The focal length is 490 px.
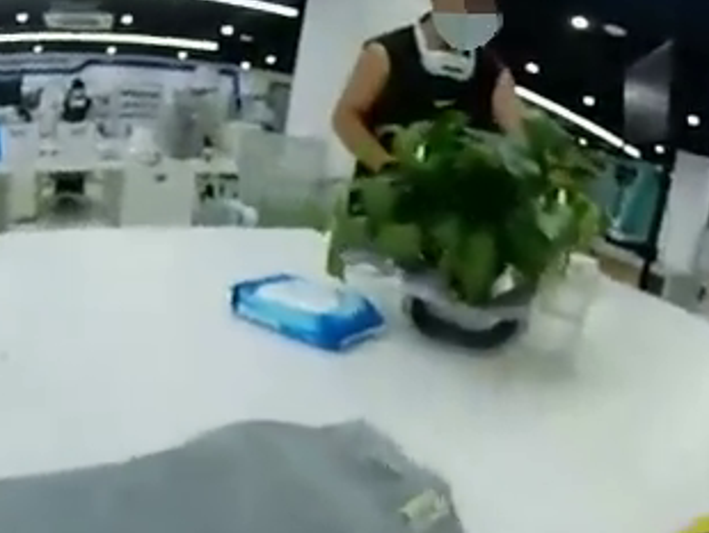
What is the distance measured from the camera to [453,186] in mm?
565

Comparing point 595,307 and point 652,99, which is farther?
point 652,99

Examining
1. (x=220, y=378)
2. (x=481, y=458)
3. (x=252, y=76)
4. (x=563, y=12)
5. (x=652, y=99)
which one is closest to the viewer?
(x=481, y=458)

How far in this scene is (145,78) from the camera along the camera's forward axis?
5377mm

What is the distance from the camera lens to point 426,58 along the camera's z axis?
4.520ft

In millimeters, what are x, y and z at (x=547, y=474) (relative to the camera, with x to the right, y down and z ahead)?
(168, 170, 363)

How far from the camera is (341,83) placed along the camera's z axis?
11.620 feet

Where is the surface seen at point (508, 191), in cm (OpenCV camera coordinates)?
(17.5, -9.1, 53.3)

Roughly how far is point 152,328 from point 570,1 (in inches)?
176.58

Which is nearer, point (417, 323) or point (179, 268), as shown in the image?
point (417, 323)

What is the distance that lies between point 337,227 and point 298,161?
1817 mm

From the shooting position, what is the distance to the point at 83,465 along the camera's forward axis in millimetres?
272

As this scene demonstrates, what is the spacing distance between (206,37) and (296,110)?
8.308 ft

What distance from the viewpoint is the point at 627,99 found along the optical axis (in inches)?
69.89

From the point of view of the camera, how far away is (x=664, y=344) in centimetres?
87.7

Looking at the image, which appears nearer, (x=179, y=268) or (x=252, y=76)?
(x=179, y=268)

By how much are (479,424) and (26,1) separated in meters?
6.290

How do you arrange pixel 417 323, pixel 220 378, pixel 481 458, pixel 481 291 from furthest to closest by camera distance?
pixel 417 323
pixel 481 291
pixel 220 378
pixel 481 458

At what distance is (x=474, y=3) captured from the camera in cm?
119.5

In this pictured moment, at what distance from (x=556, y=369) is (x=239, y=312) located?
426 millimetres

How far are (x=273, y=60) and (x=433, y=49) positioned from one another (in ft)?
16.517

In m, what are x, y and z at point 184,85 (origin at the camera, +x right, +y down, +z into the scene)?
(-2.090, -2.370, 5.616)

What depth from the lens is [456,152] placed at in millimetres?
572
